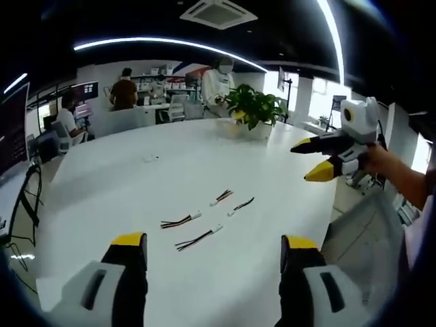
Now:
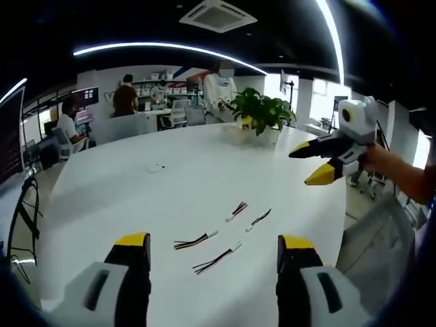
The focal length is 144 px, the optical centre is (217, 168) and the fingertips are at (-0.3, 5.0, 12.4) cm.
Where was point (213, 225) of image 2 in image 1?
[197, 208]
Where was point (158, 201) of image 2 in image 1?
[150, 187]
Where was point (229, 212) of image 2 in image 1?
[214, 198]
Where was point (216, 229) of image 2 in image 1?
[199, 212]
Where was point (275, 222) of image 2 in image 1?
[258, 210]
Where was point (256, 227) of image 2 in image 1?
[238, 213]
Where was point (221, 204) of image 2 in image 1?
[207, 191]
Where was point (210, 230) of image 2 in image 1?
[194, 213]
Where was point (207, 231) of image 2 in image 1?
[191, 213]
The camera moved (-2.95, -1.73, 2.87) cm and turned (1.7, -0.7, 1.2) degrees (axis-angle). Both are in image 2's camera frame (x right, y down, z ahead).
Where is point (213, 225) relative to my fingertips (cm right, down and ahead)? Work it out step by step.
Match in image 1: (197, 208)
Lens distortion: small
With the camera's turn undone = (197, 208) rotated by (-1.7, 0.7, -1.2) degrees = (200, 213)
Disparity in x = 200 - 213 = -13 px
Pixels from centre = 200 - 217 = -17 px
Depth = (focal length * move right - pixels from centre * move ahead) / disparity = (144 * (-2.95) - (-17) * 2.87) / (-13) = (-424.8 - (-48.79)) / (-13) = -376.01 / (-13) = 28.9 cm
Right of the camera ~ -0.9 cm
Down from the camera ~ 12.1 cm
Offset = (right, down, depth) - fingertips = (-0.9, 12.1, 28.9) - (-0.3, 5.0, 12.4) = (-0.6, 7.1, 16.5) cm
Between the fingers? no
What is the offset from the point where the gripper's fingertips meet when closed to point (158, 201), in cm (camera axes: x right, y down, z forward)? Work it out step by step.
Match in image 1: (150, 187)
Lens distortion: small
With the camera's turn undone = (150, 187) rotated by (-1.7, 0.7, -1.2) degrees = (152, 193)
Disparity in y = 193 - 201 = -8 px, too small to triangulate
Estimated depth ~ 34.3 cm
Right of the camera ~ -15.2 cm
Down from the camera ~ 8.5 cm
Offset = (right, down, depth) - fingertips = (-15.2, 8.5, 34.3) - (-0.3, 5.0, 12.4) = (-14.9, 3.5, 21.9) cm
Between the fingers? no
